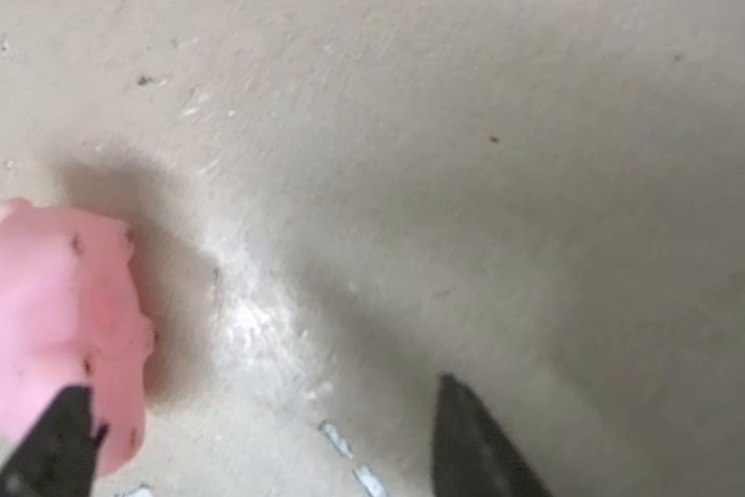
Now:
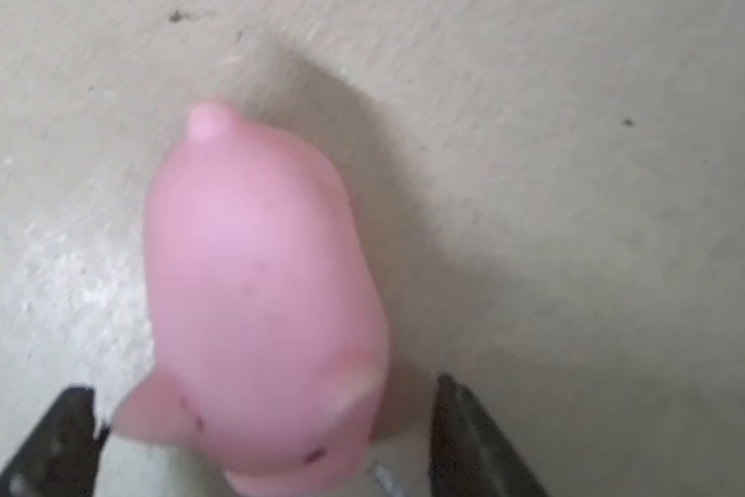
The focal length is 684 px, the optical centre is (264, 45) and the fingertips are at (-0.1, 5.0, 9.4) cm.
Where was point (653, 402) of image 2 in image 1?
[528, 361]
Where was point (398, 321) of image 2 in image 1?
[332, 309]
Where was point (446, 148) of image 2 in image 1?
[357, 171]
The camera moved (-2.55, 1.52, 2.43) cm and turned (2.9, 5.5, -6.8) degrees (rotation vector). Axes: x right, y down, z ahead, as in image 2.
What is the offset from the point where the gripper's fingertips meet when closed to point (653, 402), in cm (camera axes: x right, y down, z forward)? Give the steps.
Same point in image 1: (528, 361)
Lens distortion: small
Corrected for the turn = (528, 361) rotated by (-2.9, -5.5, 6.8) degrees = (420, 419)
Disparity in x = 420 − 653 = -233 px
Pixels from centre = 420 − 264 = 156 px
Depth = (focal length × move right − pixels from centre × move ahead) / disparity = (684 × (-2.55) − 156 × 2.43) / (-233) = (-1744.2 − 379.08) / (-233) = -2123.28 / (-233) = 9.1 cm
Right of the camera ≈ 5.2 cm
Down from the camera ≈ 4.5 cm
Offset = (right, down, depth) − fingertips = (5.2, 4.5, 9.1) − (-0.1, 5.0, 9.4) = (5.3, -0.5, -0.3) cm
Between the fingers? no
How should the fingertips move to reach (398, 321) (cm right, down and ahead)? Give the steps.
Same point in image 1: (332, 309)
Lens distortion: small
Corrected for the turn = (332, 309) rotated by (-2.9, -5.5, 6.8) degrees = (233, 351)
Disparity in x = 233 − 398 = -165 px
Pixels from centre = 233 − 264 = -31 px
Depth = (focal length × move right − pixels from centre × move ahead) / disparity = (684 × (-2.55) − (-31) × 2.43) / (-165) = (-1744.2 − (-75.33)) / (-165) = -1668.87 / (-165) = 10.1 cm
Right of the camera ≈ 2.0 cm
Down from the camera ≈ 3.8 cm
Offset = (right, down, depth) − fingertips = (2.0, 3.8, 10.1) − (-0.1, 5.0, 9.4) = (2.1, -1.2, 0.7) cm
Between the fingers? maybe
